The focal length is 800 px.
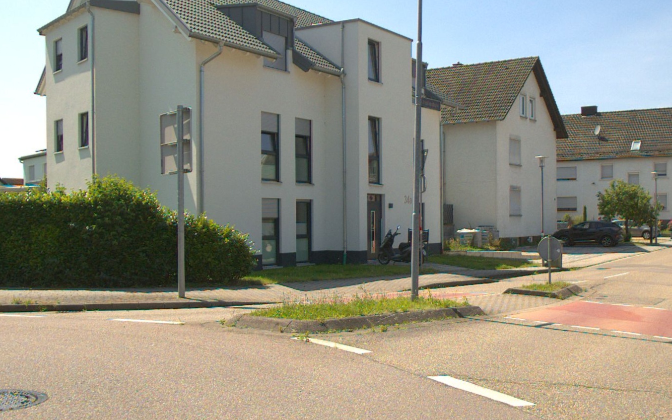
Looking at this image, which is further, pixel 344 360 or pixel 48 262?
pixel 48 262

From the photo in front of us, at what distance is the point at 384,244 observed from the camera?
29.3 meters

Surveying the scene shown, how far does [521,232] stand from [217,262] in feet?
98.3

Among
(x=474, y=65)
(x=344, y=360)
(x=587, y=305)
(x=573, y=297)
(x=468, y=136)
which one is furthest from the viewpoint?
(x=474, y=65)

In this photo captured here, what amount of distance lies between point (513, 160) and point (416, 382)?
40.0 meters

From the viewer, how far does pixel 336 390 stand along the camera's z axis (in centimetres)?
737

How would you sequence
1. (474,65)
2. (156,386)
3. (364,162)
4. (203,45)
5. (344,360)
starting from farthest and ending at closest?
(474,65) → (364,162) → (203,45) → (344,360) → (156,386)

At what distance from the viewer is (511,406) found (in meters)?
6.88

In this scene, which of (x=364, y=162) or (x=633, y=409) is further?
(x=364, y=162)

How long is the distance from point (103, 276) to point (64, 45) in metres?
13.3

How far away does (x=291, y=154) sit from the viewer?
28604mm

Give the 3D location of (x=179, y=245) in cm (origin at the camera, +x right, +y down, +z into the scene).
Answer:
(-385, 84, 1999)

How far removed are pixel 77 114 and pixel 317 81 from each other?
28.1ft

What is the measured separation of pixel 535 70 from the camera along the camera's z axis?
48869mm

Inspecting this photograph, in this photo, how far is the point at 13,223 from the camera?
19100 mm

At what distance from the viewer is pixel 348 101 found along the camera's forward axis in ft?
97.5

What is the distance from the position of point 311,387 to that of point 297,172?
847 inches

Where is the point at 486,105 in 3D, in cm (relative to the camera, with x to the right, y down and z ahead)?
(857, -572, 4546)

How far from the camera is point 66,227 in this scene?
19.1 metres

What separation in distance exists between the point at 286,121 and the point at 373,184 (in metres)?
4.21

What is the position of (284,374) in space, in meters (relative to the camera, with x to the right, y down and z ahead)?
(-0.52, 1.58, 8.12)

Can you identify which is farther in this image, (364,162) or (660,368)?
(364,162)

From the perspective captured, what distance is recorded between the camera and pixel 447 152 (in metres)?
45.9
